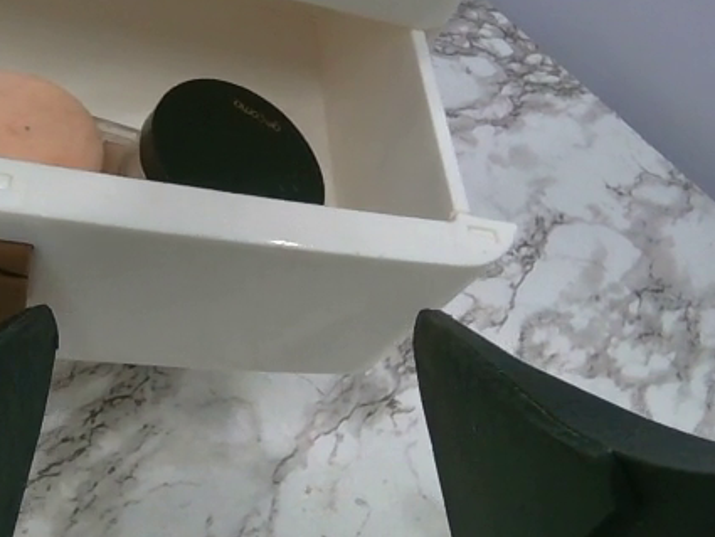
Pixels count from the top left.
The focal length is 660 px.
Would the marble be on the right or left hand side of a person facing the camera head-on?

Right.

Which vertical line of a 3x3 composition grid lies farther from the round peach powder puff: left or right?

Right.

Viewed upside down, would the round peach powder puff look higher in the photo than the marble?

No.

If the photo were rotated 180 degrees, would the marble be to the left or right of the round peach powder puff?

Left.

